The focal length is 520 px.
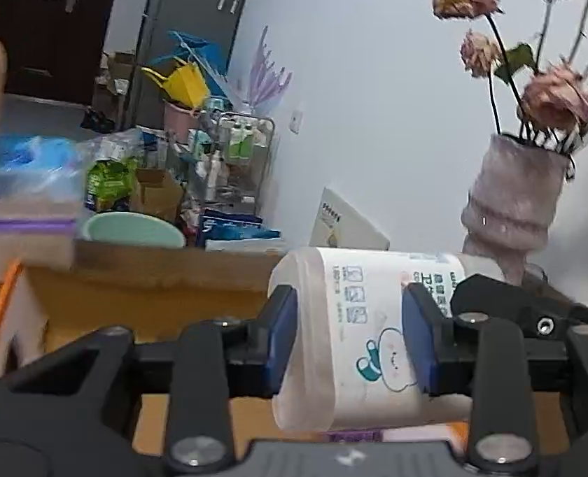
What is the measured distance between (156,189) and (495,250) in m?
1.889

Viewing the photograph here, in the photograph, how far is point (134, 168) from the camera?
2562mm

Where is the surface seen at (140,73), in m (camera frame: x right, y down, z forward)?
(-0.916, -0.932, 2.859)

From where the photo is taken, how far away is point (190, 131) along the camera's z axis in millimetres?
2501

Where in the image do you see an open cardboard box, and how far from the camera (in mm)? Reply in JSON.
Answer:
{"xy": [159, 285], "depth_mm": 460}

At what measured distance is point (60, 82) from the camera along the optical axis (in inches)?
162.74

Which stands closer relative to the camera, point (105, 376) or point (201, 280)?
point (105, 376)

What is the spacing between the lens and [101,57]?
163.91 inches

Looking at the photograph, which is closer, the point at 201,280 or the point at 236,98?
the point at 201,280

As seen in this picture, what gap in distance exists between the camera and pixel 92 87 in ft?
13.925

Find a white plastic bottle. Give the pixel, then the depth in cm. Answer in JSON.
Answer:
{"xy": [356, 333], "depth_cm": 14.6}

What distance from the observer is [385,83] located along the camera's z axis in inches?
56.13

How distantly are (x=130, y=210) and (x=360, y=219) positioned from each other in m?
1.383

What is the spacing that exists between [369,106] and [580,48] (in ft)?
2.528

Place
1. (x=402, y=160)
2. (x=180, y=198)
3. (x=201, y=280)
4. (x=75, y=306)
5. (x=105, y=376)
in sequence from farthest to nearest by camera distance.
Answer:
1. (x=180, y=198)
2. (x=402, y=160)
3. (x=201, y=280)
4. (x=75, y=306)
5. (x=105, y=376)

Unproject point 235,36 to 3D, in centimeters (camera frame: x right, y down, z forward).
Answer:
(-36.2, -116.8, 289.5)

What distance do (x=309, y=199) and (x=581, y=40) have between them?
115.7 cm

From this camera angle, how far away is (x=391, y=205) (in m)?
1.364

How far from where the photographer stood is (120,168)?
2.525 metres
